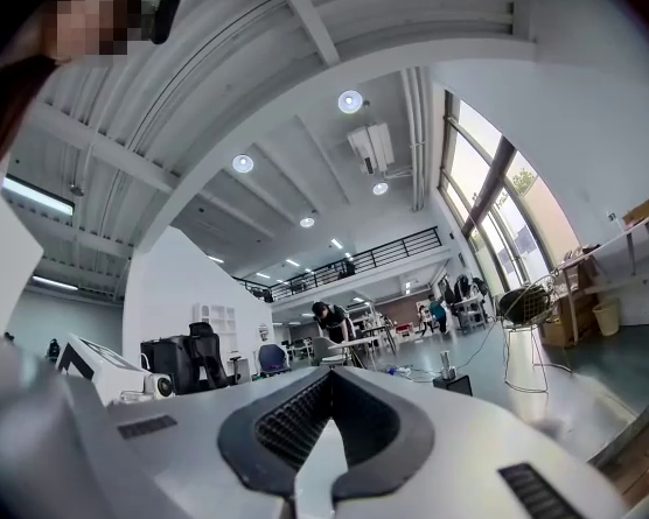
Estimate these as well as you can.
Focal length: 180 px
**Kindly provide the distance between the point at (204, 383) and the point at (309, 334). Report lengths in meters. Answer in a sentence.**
The vector from the point at (204, 383) to the point at (309, 334) has a length of 5.90 meters.

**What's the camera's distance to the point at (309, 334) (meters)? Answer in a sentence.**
Seen from the camera, the point at (309, 334) lies at a depth of 7.05 meters.

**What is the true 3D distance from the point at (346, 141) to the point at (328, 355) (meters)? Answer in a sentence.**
The actual distance between the point at (346, 141) and the point at (328, 355) is close to 5.47 meters.

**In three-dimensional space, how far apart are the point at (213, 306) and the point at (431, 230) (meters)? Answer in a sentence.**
The straight-line distance between the point at (213, 306) and the point at (431, 230) is 7.20 meters.

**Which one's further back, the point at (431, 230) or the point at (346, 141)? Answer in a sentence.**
Between the point at (431, 230) and the point at (346, 141), the object deeper in the scene is the point at (431, 230).

